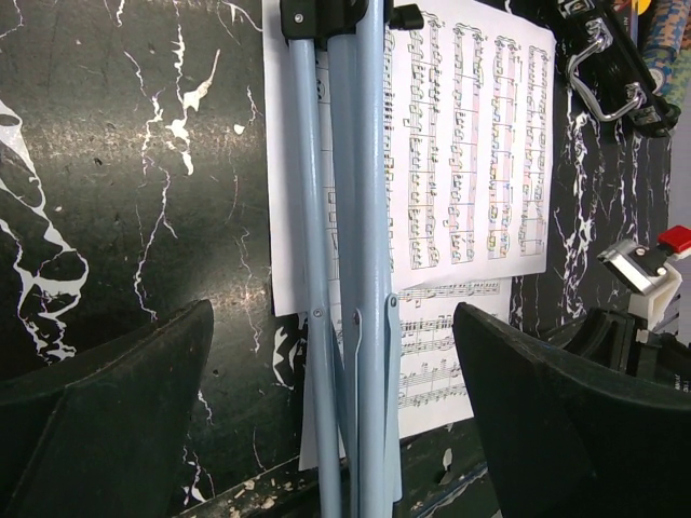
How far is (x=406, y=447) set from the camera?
323mm

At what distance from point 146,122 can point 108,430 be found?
0.510 feet

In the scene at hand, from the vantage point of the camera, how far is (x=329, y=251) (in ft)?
0.851

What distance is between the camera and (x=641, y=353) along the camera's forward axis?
11.71 inches

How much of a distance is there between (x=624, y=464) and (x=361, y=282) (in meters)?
0.155

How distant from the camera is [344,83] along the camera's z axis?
0.707 feet

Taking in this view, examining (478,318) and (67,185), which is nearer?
(478,318)

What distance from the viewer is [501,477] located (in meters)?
0.108

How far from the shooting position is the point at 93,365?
0.086m

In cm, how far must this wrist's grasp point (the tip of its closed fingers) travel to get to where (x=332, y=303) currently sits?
11.6

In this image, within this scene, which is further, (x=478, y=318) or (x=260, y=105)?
(x=260, y=105)

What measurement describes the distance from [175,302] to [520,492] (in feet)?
0.558

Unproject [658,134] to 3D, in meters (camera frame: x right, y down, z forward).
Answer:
(0.364, -0.146, 0.474)

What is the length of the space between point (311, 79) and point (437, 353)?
0.715 feet

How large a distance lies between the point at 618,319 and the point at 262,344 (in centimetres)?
25.6

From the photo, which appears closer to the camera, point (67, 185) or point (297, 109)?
point (67, 185)

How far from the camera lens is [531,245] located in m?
0.385

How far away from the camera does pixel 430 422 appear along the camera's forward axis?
331 millimetres

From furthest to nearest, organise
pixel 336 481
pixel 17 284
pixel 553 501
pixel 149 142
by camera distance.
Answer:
pixel 336 481 → pixel 149 142 → pixel 17 284 → pixel 553 501

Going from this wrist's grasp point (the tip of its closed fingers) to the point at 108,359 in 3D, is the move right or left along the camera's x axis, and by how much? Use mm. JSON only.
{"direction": "left", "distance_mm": 47}

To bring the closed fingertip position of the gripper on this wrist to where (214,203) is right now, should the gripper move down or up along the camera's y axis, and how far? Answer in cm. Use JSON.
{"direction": "up", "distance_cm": 4.8}

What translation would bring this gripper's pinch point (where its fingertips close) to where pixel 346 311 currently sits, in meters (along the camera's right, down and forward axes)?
(0.006, 0.008, 0.082)

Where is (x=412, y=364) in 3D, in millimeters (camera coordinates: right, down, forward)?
(56, 75, 313)

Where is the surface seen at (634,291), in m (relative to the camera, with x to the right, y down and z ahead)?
(0.222, 0.022, 0.313)

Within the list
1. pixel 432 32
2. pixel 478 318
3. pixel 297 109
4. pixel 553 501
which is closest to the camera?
pixel 553 501

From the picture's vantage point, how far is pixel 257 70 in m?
0.223

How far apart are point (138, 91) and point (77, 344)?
0.386 feet
